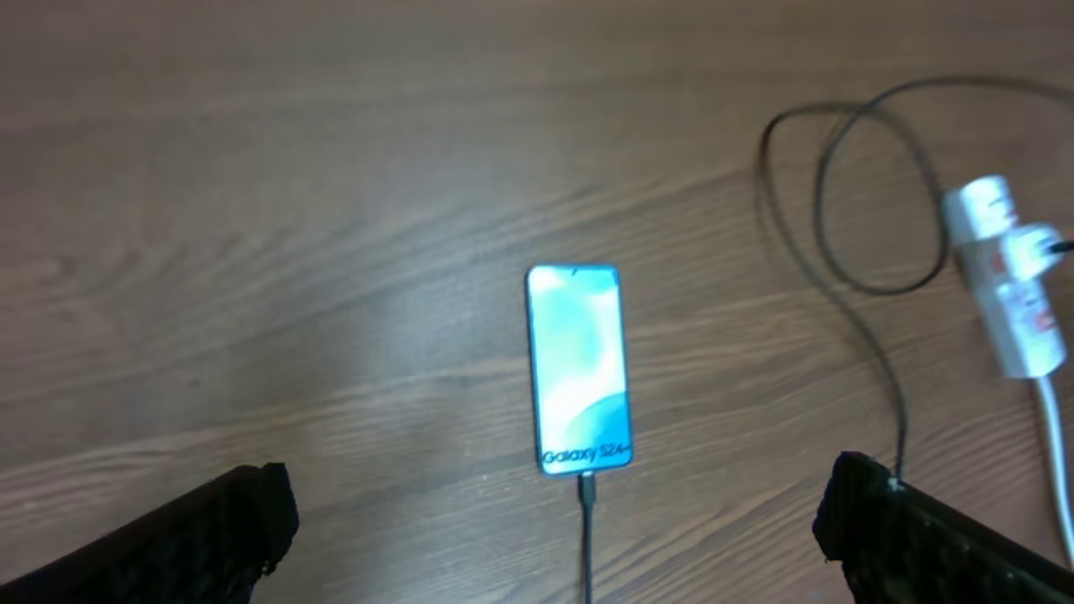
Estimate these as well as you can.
**To touch the phone and then the white adapter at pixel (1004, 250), should the gripper travel to the right or left?**
right

**If the robot turned its wrist camera as little as possible so that the white adapter ended up dead centre, would it turn left or right?**
right

